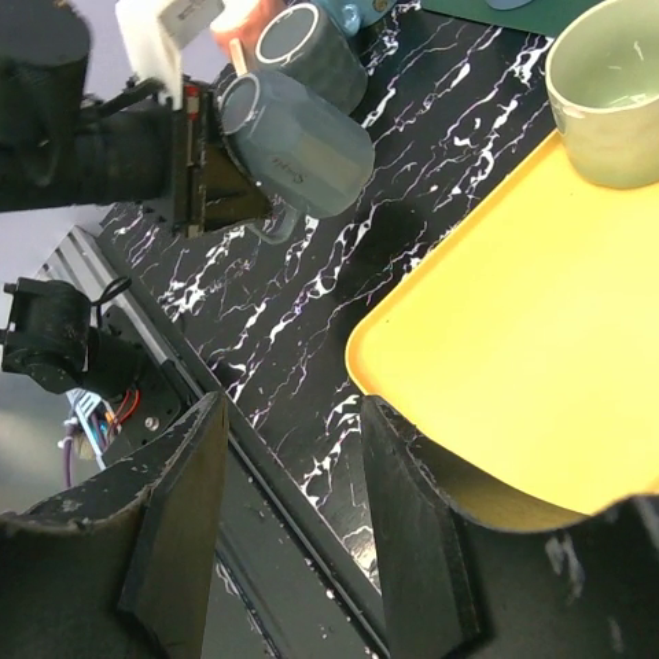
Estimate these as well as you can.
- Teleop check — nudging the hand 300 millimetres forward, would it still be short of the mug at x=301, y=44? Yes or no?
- yes
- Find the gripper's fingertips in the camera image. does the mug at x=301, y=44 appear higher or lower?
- In the camera image, the mug at x=301, y=44 appears higher than the gripper's fingertips.
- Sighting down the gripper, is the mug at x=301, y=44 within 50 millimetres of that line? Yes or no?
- no
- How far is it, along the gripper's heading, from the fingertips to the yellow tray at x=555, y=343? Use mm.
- About 143 millimetres, forward only.
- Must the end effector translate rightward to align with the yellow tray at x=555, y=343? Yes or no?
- yes
